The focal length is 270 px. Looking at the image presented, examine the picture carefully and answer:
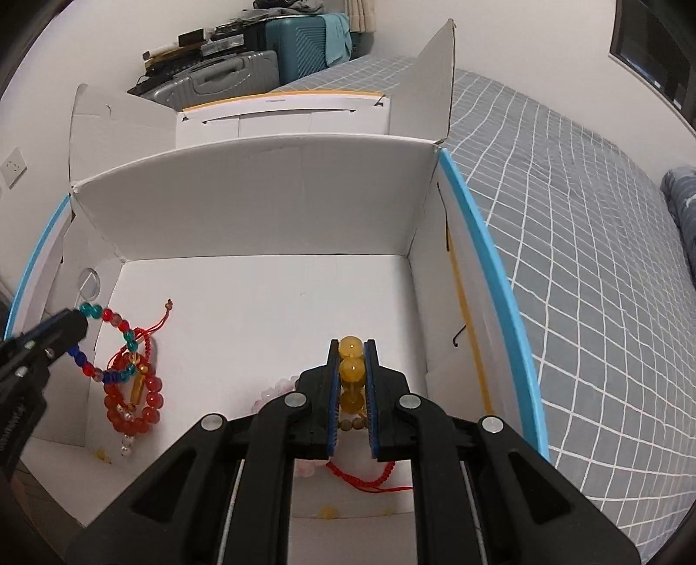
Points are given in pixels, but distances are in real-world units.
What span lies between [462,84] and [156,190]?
95.4cm

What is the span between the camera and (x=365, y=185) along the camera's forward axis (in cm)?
18.2

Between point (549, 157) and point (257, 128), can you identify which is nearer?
point (257, 128)

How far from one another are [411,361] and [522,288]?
0.491 ft

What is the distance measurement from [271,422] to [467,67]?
3.963ft

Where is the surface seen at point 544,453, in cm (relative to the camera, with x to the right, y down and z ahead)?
(6.5, 5.9, 6.1)

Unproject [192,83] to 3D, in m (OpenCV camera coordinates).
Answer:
(-0.412, -0.505, 0.440)

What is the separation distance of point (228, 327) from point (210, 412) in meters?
0.071

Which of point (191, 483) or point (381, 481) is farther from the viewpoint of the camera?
point (381, 481)

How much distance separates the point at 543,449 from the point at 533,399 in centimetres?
2.0

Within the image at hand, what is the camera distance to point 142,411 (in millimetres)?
144

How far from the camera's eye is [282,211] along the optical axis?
0.198 m

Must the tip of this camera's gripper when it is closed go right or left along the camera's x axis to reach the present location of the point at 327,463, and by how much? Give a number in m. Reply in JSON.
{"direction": "left", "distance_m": 0.020}

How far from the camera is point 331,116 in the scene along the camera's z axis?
1.100ft

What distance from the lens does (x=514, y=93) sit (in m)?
0.675

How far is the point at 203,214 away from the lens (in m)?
0.192

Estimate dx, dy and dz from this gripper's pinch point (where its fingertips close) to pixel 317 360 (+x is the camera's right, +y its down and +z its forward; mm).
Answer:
(-29, 21, 63)

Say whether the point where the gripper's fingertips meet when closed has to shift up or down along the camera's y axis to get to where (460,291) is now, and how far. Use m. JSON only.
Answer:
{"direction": "up", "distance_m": 0.032}

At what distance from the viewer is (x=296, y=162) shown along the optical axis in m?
0.163

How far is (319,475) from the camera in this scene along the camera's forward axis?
14.6 centimetres

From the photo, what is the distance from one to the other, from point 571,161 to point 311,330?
0.806m

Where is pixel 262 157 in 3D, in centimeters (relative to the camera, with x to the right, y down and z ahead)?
(-6.2, -8.3, 15.7)

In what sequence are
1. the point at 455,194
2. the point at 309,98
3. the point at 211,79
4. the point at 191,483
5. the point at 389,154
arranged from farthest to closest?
the point at 211,79, the point at 309,98, the point at 389,154, the point at 455,194, the point at 191,483

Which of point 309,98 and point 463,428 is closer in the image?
point 463,428

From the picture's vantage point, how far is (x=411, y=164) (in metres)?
0.167

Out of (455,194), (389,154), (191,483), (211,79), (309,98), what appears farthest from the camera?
(211,79)

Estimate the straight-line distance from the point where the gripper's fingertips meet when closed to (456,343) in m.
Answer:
0.056
